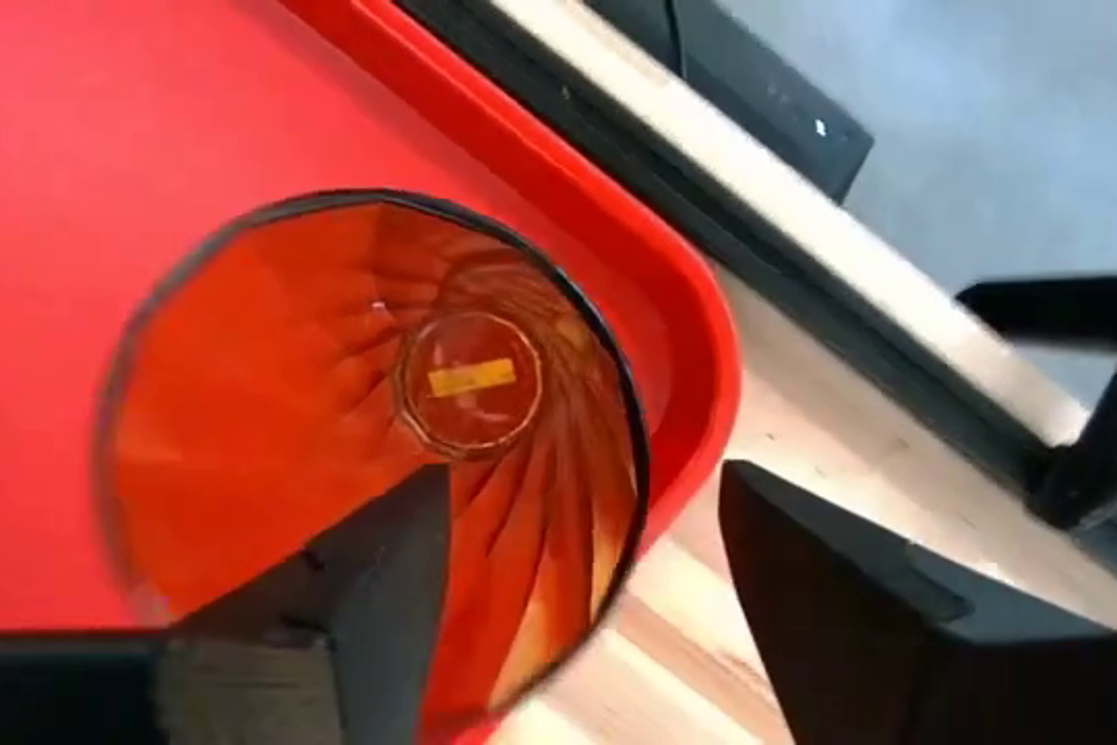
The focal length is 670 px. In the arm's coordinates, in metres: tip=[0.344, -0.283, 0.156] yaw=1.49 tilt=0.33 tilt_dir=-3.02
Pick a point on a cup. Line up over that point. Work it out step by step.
Cup: pixel (383, 423)
Where the gripper would land: (582, 401)
Error right in the image ≈ -0.079 m
Error up in the image ≈ -0.009 m
Image right, in the arm's axes = (cos(yaw), sin(yaw)) = (cos(1.49), sin(1.49)) = (0.081, 0.997)
Image up, in the arm's axes = (-sin(yaw), cos(yaw)) = (-0.997, 0.081)
Move = error right × image right + error up × image up = -0.079 × (0.081, 0.997) + (-0.009) × (-0.997, 0.081) = (0.003, -0.079) m
New position = tip + move = (0.344, -0.283) + (0.003, -0.079) = (0.347, -0.362) m
Length of the move = √(0.003² + (-0.079)²) = 0.079 m
Lined up already (within 0.02 m)? 0.079 ≥ 0.02, so no
